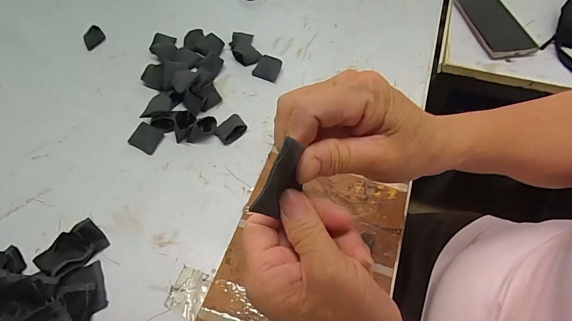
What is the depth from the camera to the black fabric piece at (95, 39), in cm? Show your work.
Opposite edges: (84, 43), (102, 30)
True size parallel to the image plane ≈ 3.9 cm
Size in the image = √((102 − 84)² + (43 − 30)²) = 22 px
Focal length ≈ 330 px
Depth = focal length × true size ÷ size in the image = 330 × 3.9 ÷ 22 = 58.5 cm
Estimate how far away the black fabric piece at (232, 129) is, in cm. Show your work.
Opposite edges: (219, 139), (243, 120)
True size parallel to the image plane ≈ 4.2 cm
Size in the image = √((243 − 219)² + (139 − 120)²) = 31 px
Depth = focal length × true size ÷ size in the image = 330 × 4.2 ÷ 31 = 44.7 cm
